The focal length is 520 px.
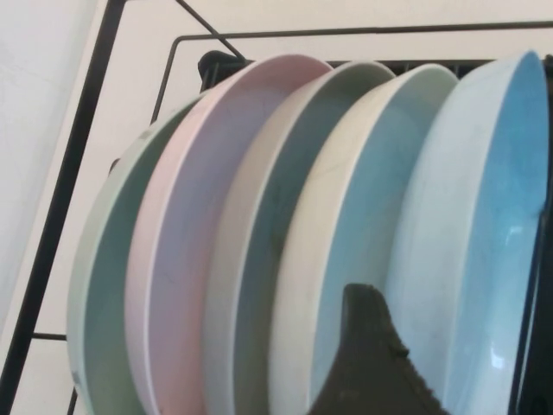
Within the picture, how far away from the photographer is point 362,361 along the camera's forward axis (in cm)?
8.0

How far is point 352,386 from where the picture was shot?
0.237ft

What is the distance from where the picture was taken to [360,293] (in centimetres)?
11.1

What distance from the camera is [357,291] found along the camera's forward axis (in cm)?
11.3

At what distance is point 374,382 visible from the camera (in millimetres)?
74
